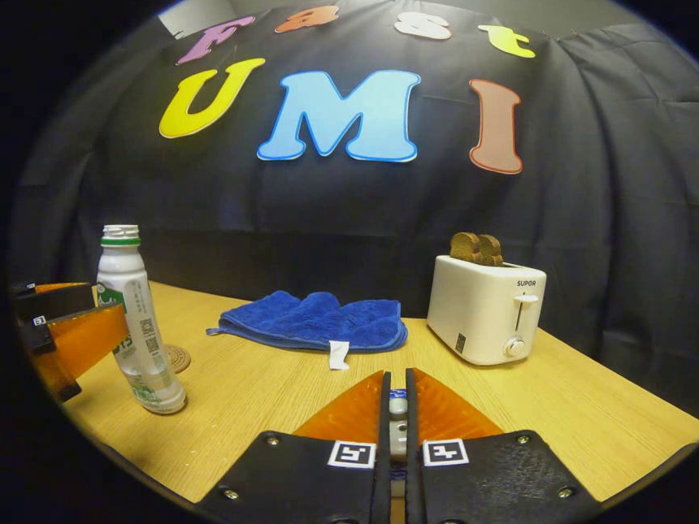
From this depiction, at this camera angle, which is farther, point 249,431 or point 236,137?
point 236,137

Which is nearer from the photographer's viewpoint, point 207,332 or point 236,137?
point 207,332

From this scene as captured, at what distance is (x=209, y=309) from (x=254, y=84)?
65.3cm

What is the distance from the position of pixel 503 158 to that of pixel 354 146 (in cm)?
34.5

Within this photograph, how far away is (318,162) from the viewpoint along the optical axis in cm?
52.0

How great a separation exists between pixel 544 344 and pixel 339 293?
1.449 feet

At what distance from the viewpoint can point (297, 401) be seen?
24.2cm

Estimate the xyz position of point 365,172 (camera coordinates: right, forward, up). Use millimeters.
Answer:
(28, 515, 213)

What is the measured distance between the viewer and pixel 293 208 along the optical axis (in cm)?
54.2

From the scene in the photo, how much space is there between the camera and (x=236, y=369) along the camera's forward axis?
0.296 m

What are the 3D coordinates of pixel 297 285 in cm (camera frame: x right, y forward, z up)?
(-11.7, 57.4, -6.0)

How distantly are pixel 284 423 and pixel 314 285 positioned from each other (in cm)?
38.8

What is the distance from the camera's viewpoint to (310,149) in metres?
0.517

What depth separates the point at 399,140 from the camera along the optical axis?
19.38 inches

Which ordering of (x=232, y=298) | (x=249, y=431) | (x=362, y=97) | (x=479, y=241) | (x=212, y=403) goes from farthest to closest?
(x=232, y=298), (x=362, y=97), (x=479, y=241), (x=212, y=403), (x=249, y=431)

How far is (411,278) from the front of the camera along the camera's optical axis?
21.54 inches

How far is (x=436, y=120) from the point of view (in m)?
0.476

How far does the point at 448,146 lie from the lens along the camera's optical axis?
48.5cm

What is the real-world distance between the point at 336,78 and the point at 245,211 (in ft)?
1.413

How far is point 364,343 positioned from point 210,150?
61.8 cm

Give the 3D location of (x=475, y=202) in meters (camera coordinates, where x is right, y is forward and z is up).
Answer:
(0.273, 0.506, 0.150)

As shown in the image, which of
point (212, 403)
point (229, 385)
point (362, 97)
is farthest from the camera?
point (362, 97)
